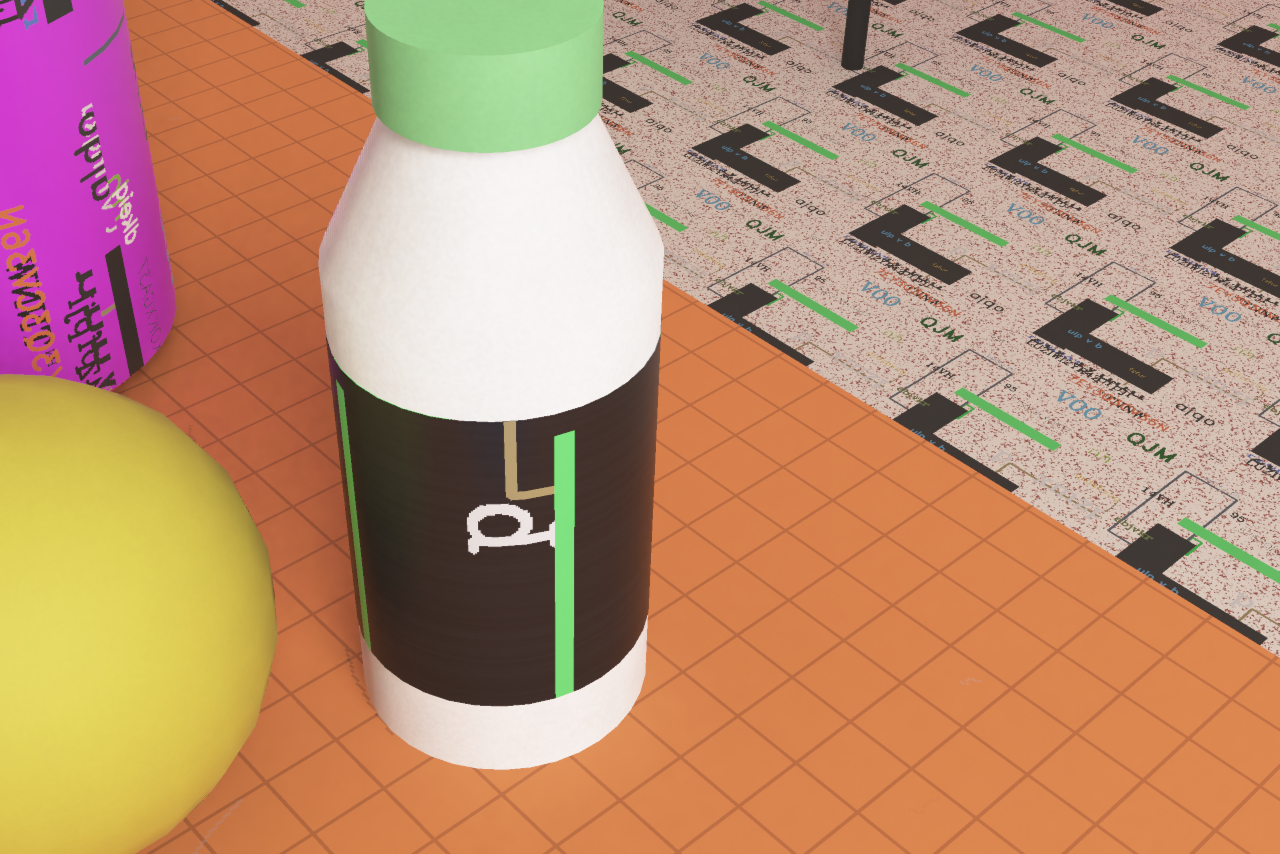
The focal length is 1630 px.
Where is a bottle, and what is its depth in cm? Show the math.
Position in the image: (495, 383)
Endpoints: (331, 385), (658, 385)
Apparent span = 658 − 331 = 327 px
Physical span ≈ 4.6 cm
Distance = focal length × physical span / apparent span = 1630 × 4.6 / 327 = 22.9 cm
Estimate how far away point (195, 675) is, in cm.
21.6
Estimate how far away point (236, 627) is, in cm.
22.3
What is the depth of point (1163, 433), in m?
1.474
